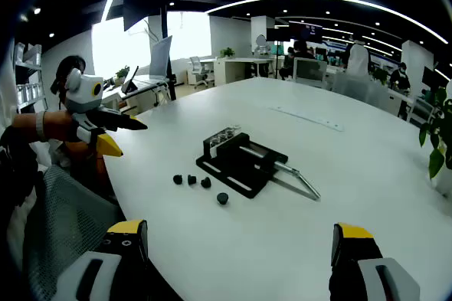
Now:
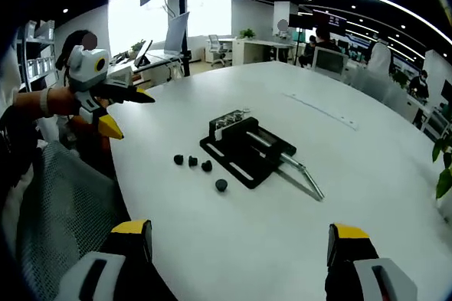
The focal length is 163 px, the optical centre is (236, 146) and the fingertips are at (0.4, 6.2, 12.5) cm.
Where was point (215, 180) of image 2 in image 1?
[216, 194]
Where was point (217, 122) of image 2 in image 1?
[211, 140]
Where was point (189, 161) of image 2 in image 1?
[188, 179]
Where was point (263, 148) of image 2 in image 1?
[257, 160]
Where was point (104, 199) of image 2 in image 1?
[108, 223]
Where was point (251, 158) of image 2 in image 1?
[247, 171]
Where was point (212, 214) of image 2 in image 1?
[216, 225]
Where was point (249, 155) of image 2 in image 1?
[244, 168]
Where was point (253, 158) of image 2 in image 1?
[248, 170]
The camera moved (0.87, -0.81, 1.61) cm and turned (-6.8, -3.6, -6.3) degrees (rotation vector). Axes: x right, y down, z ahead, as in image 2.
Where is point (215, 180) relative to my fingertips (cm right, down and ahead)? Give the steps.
In image 1: (216, 194)
Lens distortion: small
Corrected for the turn = (216, 194) rotated by (6.8, 3.6, 6.3) degrees = (223, 172)
Disparity in x = 223 - 215 = 8 px, too small to triangulate
Depth by eye ≈ 25.6 cm
Right of the camera ≈ -3.3 cm
Down from the camera ≈ 5.5 cm
From the fingertips = (right, down, depth) - fingertips = (-3.3, 5.5, 25.6) - (0.4, 6.2, 12.5) = (-3.7, -0.7, 13.1) cm
Between the fingers? no
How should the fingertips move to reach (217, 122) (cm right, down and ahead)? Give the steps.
In image 1: (211, 140)
Lens distortion: small
Corrected for the turn = (211, 140) rotated by (6.8, 3.6, 6.3) degrees = (223, 118)
Disparity in x = 223 - 217 = 6 px, too small to triangulate
Depth by eye ≈ 30.2 cm
Right of the camera ≈ -3.6 cm
Down from the camera ≈ -4.6 cm
From the fingertips = (right, down, depth) - fingertips = (-3.6, -4.6, 30.2) - (0.4, 6.2, 12.5) = (-4.0, -10.8, 17.7) cm
Between the fingers? no
